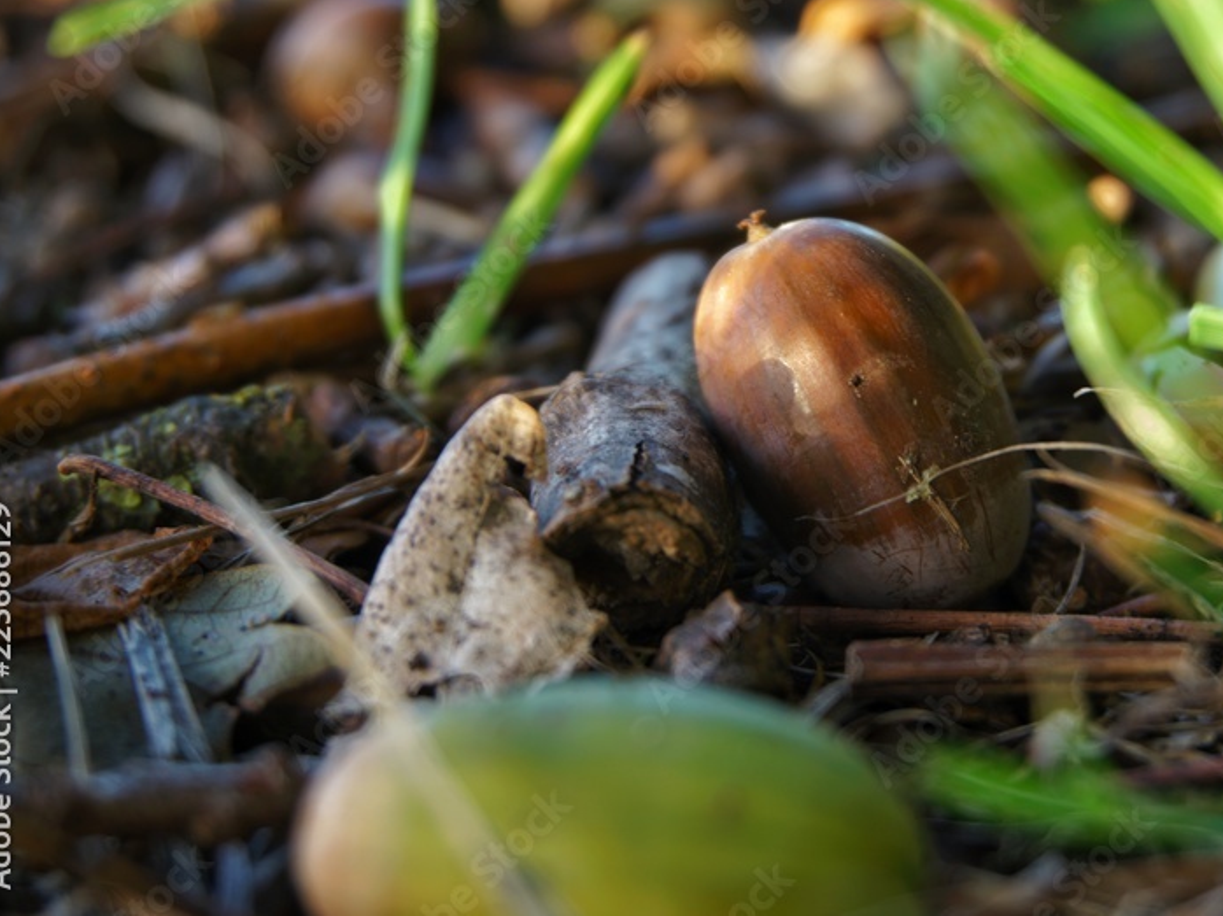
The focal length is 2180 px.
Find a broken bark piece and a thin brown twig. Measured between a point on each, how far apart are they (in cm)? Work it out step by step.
Broken bark piece: pixel (640, 459), depth ≈ 14.0 cm
Thin brown twig: pixel (205, 514), depth ≈ 14.8 cm
Gap across the image ≈ 3.1 cm
Depth gap = 14.8 − 14.0 = 0.8 cm
Total distance = √(gap across the image² + depth gap²) = √(3.1² + 0.8²) = 3.2 cm
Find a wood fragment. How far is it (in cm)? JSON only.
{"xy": [1006, 624], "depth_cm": 14.3}
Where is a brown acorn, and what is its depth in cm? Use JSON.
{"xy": [861, 417], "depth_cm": 14.5}
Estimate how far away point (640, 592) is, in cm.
14.0
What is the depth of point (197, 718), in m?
0.14
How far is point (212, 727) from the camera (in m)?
0.14
